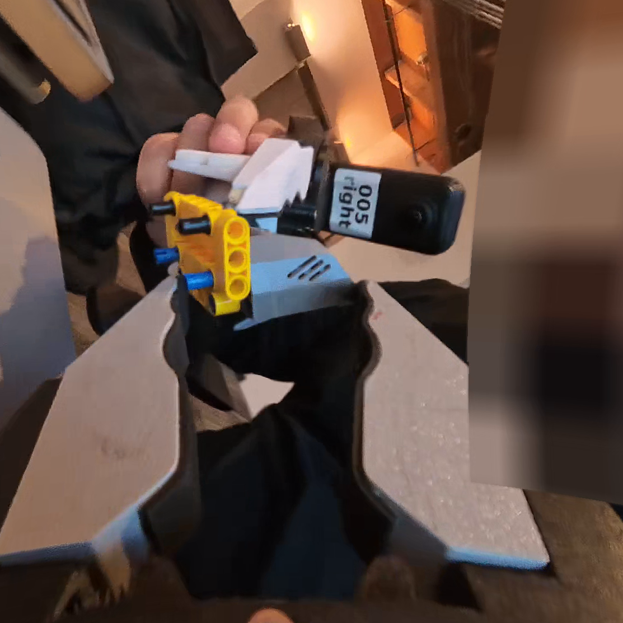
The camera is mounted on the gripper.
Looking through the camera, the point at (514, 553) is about 0.06 m away.
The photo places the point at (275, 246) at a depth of 0.15 m.
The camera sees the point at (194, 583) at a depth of 0.27 m.
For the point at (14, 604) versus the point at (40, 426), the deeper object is the point at (40, 426).
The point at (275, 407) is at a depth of 0.43 m.
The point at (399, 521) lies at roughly 0.07 m from the camera.
